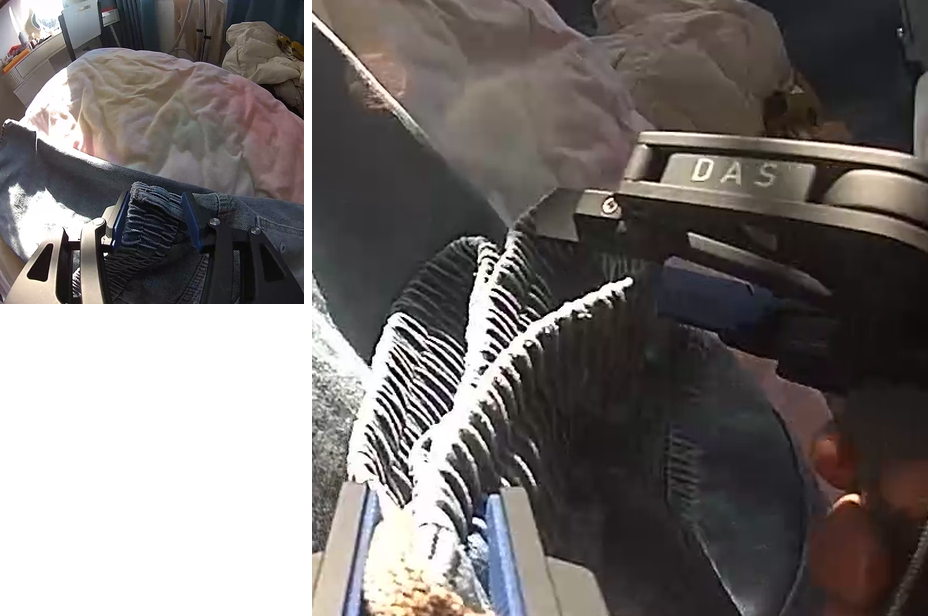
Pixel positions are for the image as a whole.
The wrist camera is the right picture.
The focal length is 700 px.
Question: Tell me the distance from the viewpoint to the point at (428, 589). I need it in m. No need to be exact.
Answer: 0.10 meters

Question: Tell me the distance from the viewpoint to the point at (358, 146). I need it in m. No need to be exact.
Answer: 0.22 meters

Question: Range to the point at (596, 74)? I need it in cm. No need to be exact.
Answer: 47 centimeters

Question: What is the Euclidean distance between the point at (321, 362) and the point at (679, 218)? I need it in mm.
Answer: 105 millimeters

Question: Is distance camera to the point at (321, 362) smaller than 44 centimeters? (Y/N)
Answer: Y

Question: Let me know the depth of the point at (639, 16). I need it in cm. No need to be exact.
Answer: 101 centimeters

